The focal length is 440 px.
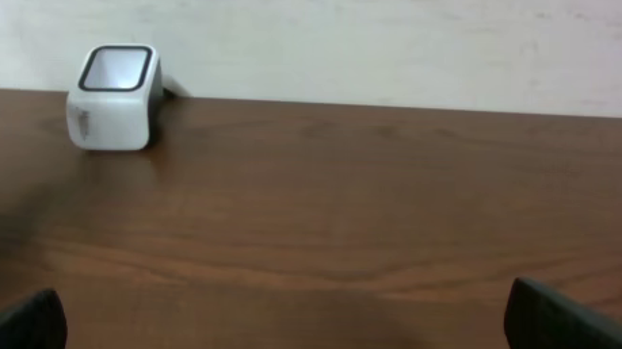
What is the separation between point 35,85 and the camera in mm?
601

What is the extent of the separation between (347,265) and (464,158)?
0.22 meters

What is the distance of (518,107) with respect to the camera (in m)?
0.61

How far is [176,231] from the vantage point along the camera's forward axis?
365mm

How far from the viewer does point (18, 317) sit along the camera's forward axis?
2.99 inches

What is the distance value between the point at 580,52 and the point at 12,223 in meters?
0.66

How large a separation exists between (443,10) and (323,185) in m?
0.28

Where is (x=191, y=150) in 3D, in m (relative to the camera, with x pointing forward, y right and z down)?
(0.479, -0.133, -0.026)

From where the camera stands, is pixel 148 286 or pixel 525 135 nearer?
pixel 148 286

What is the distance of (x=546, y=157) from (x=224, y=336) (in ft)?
1.33

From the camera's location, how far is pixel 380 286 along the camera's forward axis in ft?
1.07

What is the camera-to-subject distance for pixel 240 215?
0.39 meters

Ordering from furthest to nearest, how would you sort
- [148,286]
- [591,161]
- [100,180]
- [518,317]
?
[591,161]
[100,180]
[148,286]
[518,317]

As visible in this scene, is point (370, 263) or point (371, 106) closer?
point (370, 263)

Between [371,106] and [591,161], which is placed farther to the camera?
[371,106]

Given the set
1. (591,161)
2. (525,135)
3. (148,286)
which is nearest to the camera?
(148,286)

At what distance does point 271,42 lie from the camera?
0.57 metres

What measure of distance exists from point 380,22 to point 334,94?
0.360 ft

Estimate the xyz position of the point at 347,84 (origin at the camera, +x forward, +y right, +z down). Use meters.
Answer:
(0.596, 0.048, -0.122)

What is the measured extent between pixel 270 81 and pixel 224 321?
378mm

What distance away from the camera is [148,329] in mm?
281

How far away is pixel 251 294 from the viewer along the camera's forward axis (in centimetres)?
31.2

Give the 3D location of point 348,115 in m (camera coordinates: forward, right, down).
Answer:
(0.577, 0.048, -0.077)
